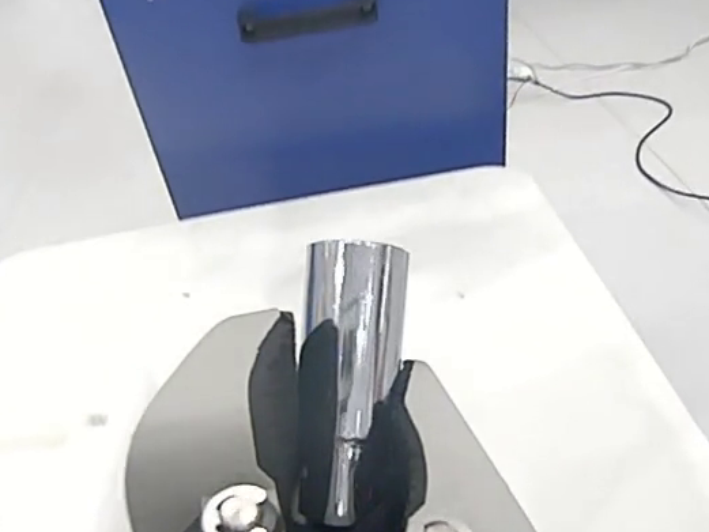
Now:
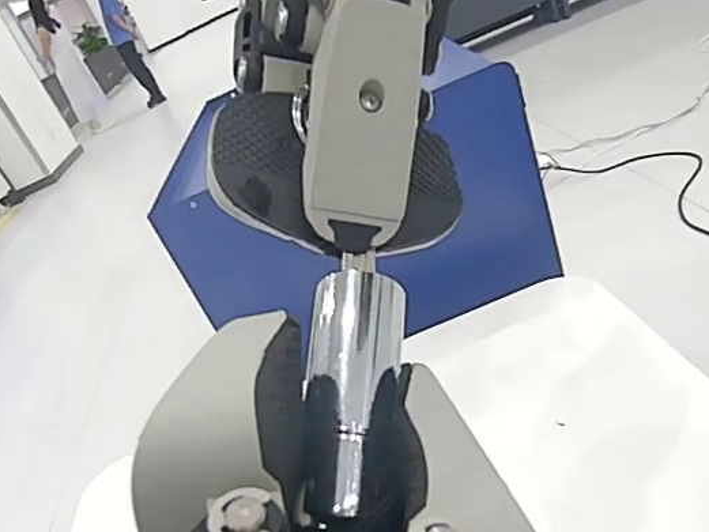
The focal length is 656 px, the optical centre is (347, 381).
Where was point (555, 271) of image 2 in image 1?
[495, 160]
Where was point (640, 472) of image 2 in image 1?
[518, 347]
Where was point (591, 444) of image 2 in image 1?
[483, 315]
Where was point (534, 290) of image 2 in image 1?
[469, 173]
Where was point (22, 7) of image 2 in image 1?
out of view
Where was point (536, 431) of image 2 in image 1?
[437, 296]
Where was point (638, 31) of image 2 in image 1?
out of view
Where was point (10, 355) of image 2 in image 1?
out of view
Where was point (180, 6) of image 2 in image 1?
out of view
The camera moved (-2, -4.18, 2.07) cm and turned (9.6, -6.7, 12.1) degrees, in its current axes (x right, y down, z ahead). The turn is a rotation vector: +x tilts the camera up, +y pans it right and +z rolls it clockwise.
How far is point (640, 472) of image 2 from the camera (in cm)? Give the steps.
Same point in image 1: (518, 347)
Lens distortion: small
With the camera's turn undone = (518, 347) rotated by (-9.6, 6.7, -12.1) degrees = (603, 412)
Parallax in y = 412 − 472 = -60 px
Pixels from centre = 412 − 381 = 31 px
Depth = (focal length × move down − pixels from centre × move ahead) ÷ parallax = (656 × (-4.18) − 31 × 2.07) ÷ (-60) = (-2742.08 − 64.17) ÷ (-60) = -2806.25 ÷ (-60) = 46.8 cm
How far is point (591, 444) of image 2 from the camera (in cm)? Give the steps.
Same point in image 1: (483, 315)
Lens distortion: small
With the camera's turn undone = (483, 315) rotated by (-9.6, 6.7, -12.1) degrees = (558, 388)
Parallax in y = 388 − 444 = -56 px
Pixels from centre = 388 − 381 = 7 px
Depth = (focal length × move down − pixels from centre × move ahead) ÷ parallax = (656 × (-4.18) − 7 × 2.07) ÷ (-56) = (-2742.08 − 14.49) ÷ (-56) = -2756.57 ÷ (-56) = 49.2 cm
